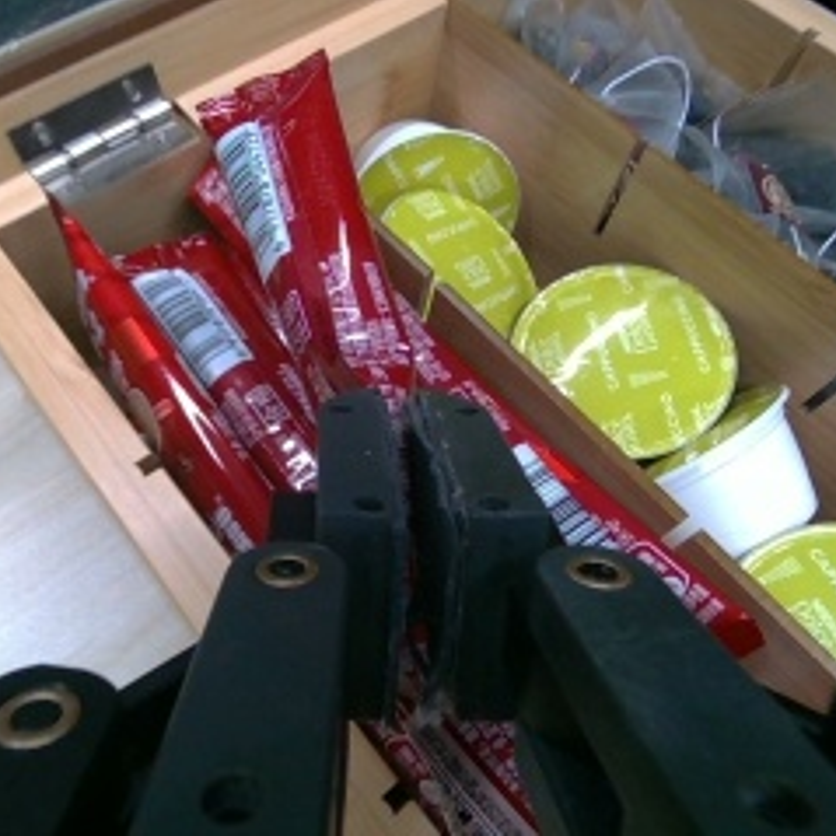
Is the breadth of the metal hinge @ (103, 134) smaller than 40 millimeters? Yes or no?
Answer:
Yes
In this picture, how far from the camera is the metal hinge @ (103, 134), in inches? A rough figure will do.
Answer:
I'd say 7 inches.
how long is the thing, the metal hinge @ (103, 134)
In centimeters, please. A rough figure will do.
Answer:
Best guess, 4 centimeters.
